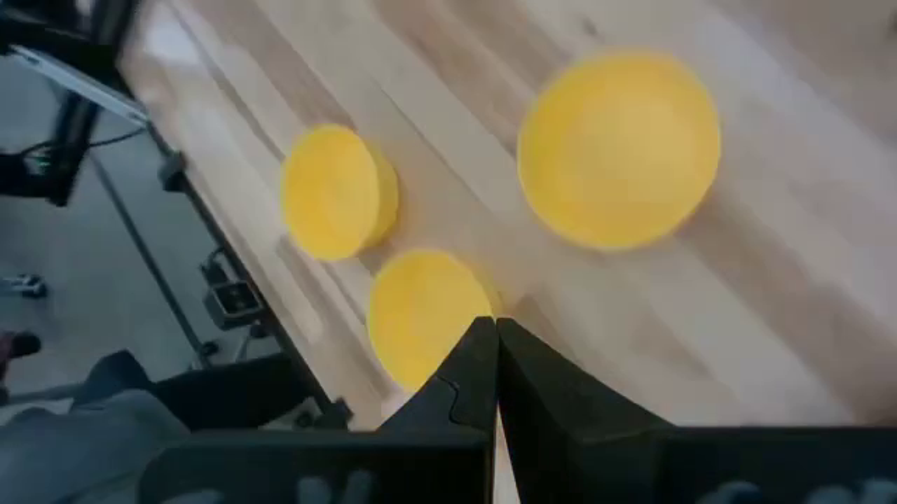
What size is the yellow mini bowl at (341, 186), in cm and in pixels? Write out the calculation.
Real size ≈ 11.3 cm
Opposite edges: (339, 126), (339, 258)
Apparent size = 258 - 126 = 132 px
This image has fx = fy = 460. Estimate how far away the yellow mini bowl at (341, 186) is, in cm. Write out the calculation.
Depth = focal length × real size / apparent size = 460 × 11.3 / 132 = 39.4 cm
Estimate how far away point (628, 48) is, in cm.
30.6
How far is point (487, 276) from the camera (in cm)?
37.6
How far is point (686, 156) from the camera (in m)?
0.262
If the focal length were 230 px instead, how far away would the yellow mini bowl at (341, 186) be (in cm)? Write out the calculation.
Depth = focal length × real size / apparent size = 230 × 11.3 / 132 = 19.7 cm
